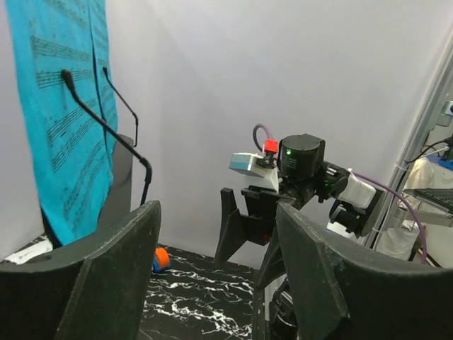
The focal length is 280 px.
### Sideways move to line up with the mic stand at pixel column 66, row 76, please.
92 mm left.

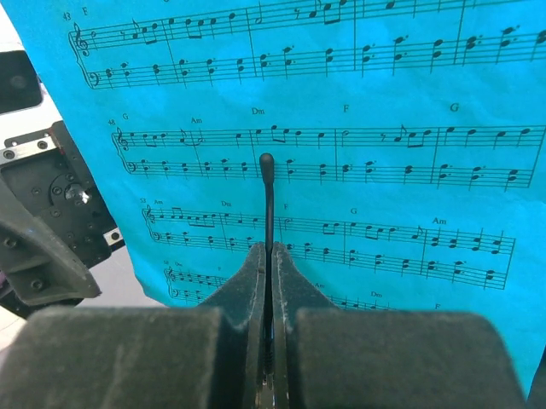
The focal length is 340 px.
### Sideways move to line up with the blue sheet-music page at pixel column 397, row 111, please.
45 mm right.

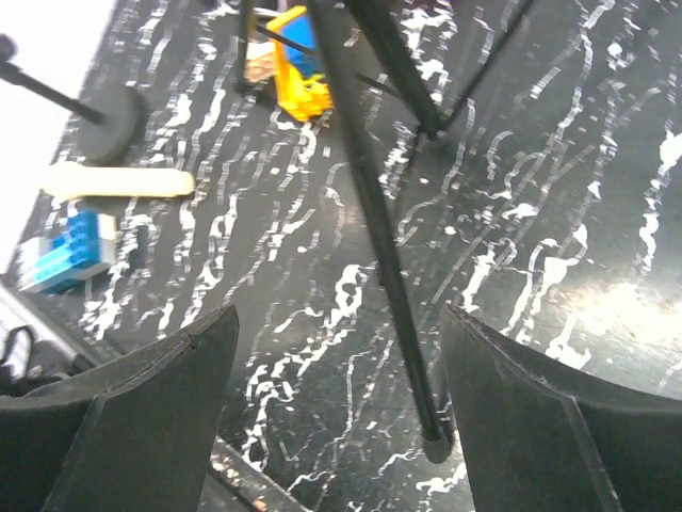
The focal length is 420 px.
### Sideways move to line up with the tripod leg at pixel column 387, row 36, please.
26 mm right.

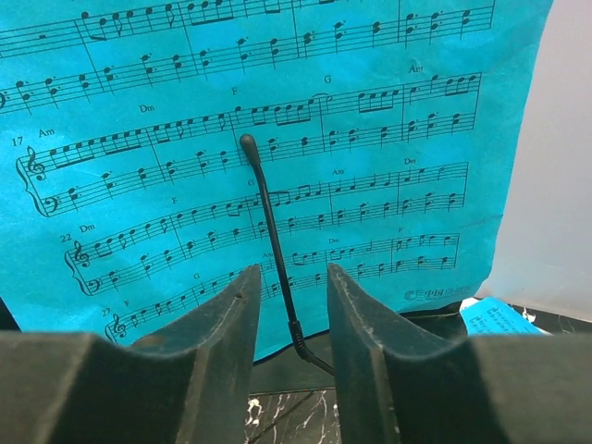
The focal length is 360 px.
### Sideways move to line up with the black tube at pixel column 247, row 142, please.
17 mm left.

